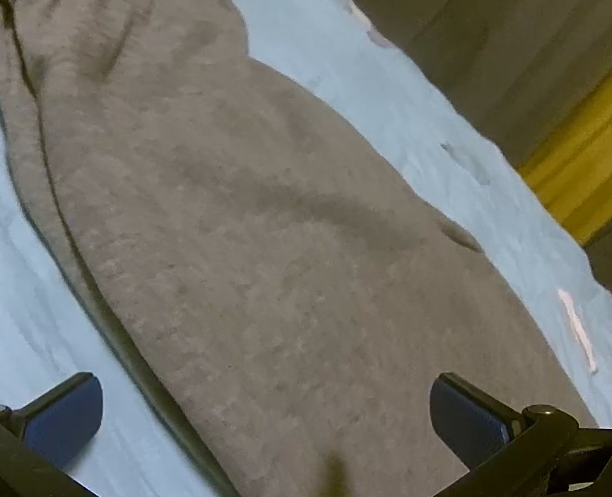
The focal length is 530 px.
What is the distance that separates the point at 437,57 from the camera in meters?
1.228

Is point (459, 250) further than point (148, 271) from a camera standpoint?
Yes

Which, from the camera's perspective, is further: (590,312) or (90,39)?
(590,312)

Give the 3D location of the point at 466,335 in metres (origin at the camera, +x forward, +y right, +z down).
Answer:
(0.293, 0.093, 0.050)

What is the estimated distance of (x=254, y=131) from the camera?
27.0 cm

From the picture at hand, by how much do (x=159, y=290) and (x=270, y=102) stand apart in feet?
0.513

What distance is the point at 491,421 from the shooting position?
10.7cm

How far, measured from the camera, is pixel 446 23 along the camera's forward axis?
1187 mm

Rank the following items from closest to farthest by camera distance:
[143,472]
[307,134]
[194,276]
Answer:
[143,472], [194,276], [307,134]

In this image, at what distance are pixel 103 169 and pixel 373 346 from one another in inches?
5.64

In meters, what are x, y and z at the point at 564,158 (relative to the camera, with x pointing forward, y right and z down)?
(1.123, 0.609, -0.212)

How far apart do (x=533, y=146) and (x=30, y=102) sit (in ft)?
3.894

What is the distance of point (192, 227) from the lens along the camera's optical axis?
7.98 inches

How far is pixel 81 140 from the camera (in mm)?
189

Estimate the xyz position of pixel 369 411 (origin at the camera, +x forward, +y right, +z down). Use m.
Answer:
(0.219, 0.028, 0.070)

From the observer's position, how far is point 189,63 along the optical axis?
0.267 metres

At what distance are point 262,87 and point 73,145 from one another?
137mm

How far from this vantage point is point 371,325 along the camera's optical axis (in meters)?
0.251

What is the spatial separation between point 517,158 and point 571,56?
28.5 cm

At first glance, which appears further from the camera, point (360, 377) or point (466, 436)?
point (360, 377)

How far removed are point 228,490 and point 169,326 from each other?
6.5cm

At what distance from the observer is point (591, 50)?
1.026 meters

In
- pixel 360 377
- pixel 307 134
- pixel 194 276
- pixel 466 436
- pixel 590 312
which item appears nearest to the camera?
pixel 466 436
